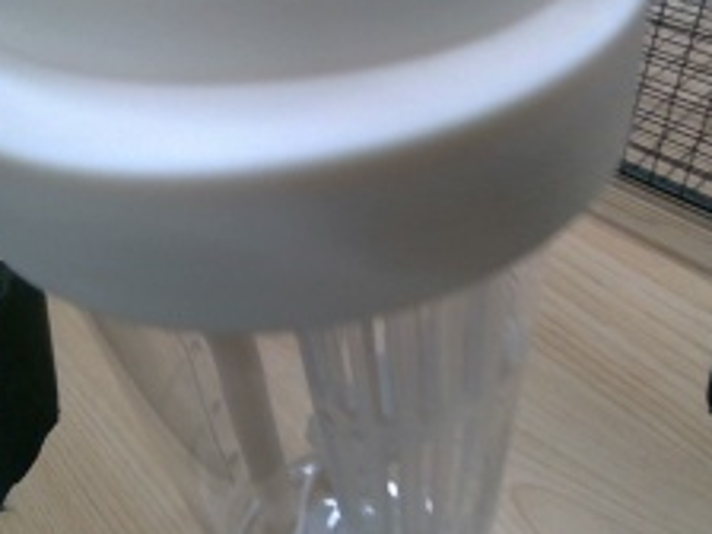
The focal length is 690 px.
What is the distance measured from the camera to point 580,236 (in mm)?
280

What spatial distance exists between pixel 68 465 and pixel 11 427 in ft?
0.53

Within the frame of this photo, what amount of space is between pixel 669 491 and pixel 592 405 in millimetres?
33

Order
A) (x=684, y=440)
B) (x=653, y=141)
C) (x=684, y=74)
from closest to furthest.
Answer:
(x=684, y=440) → (x=653, y=141) → (x=684, y=74)

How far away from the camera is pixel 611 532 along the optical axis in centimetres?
19.8

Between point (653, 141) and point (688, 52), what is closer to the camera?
point (653, 141)

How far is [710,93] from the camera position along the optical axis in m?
0.34

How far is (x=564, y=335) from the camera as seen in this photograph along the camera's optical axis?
24.6 cm

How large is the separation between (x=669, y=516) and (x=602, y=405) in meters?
0.04

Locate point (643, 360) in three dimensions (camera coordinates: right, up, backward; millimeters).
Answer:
(96, -31, -236)

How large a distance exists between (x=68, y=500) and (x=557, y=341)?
16.8cm

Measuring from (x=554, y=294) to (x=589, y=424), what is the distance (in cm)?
5.5

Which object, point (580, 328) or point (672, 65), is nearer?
point (580, 328)

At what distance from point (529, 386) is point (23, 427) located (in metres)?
0.18

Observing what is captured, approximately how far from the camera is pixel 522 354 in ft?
0.77

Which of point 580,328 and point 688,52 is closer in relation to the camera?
point 580,328

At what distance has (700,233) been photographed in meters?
0.28

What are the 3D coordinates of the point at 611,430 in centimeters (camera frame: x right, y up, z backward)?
(7.9, -5.0, -21.9)

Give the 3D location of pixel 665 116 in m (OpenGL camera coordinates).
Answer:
(0.146, 0.072, -0.330)

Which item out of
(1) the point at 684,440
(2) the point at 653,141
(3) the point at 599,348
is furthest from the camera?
(2) the point at 653,141

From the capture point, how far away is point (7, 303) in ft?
0.24

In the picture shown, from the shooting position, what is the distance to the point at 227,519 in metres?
0.20

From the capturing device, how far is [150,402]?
22.2cm
